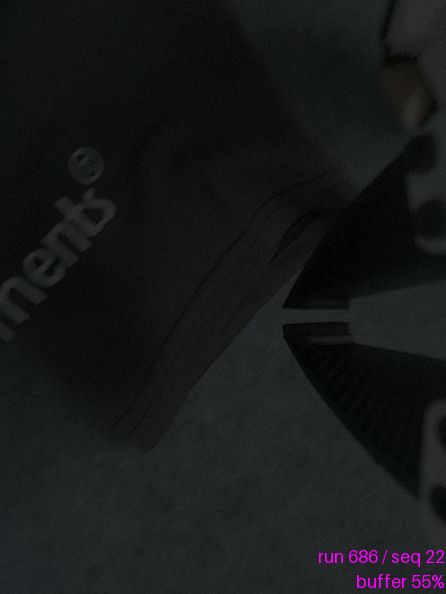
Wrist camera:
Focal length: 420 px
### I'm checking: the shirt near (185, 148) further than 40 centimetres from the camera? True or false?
False.

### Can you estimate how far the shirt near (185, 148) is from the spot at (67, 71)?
Approx. 5.3 centimetres.

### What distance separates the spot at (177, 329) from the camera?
Approx. 17.7 centimetres.

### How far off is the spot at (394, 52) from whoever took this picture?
Approx. 23.1 centimetres.

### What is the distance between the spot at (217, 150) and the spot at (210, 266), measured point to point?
Approx. 5.1 centimetres.

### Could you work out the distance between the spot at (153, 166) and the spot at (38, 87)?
Approx. 5.1 centimetres.

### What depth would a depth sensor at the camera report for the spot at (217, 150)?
Approx. 18.5 centimetres.

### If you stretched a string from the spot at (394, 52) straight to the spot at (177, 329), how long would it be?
Approx. 19.4 centimetres.

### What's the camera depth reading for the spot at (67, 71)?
Approx. 16.4 centimetres.

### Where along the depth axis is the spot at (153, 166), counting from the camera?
Approx. 17.7 centimetres.

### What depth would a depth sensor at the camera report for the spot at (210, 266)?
Approx. 18.5 centimetres.

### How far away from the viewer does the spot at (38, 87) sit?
Approx. 16.0 centimetres.

